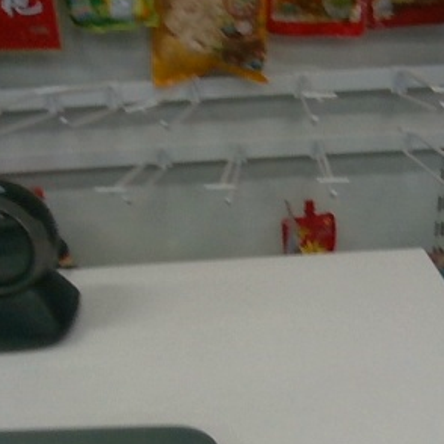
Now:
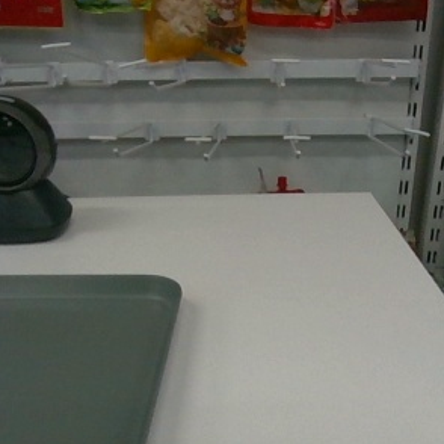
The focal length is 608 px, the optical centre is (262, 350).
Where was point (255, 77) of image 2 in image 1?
[277, 93]
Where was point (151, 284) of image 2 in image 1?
[181, 438]
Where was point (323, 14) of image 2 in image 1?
[353, 19]
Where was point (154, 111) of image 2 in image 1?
[166, 134]
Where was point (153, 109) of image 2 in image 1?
[164, 132]
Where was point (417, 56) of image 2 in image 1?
out of view
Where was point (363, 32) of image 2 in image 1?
[398, 37]
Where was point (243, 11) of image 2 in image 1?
[262, 20]
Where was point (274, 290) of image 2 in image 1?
[331, 428]
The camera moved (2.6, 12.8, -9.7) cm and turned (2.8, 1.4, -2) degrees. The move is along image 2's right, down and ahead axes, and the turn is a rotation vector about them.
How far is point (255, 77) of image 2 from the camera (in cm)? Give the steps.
Match in image 1: (277, 93)
Lens distortion: small
Without the rotation = (277, 93) rotated by (-2.8, -1.4, 2) degrees = (270, 128)
Parallax in y = 128 − 77 = 51 px
Pixels from centre = 128 − 350 = -222 px
Depth = (focal length × move down − pixels from centre × move ahead) / parallax = (608 × 12.8 − (-222) × (-9.7)) / 51 = (7782.4 − 2153.4) / 51 = 5629 / 51 = 110.4 cm
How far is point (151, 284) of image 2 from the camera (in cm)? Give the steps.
Match in image 1: (181, 438)
Lens distortion: small
Without the rotation = (181, 438) rotated by (-2.8, -1.4, 2) degrees = (162, 466)
Parallax in y = 466 − 284 = 182 px
Pixels from centre = 466 − 350 = 116 px
Depth = (focal length × move down − pixels from centre × move ahead) / parallax = (608 × 12.8 − 116 × (-9.7)) / 182 = (7782.4 − (-1125.2)) / 182 = 8907.6 / 182 = 48.9 cm
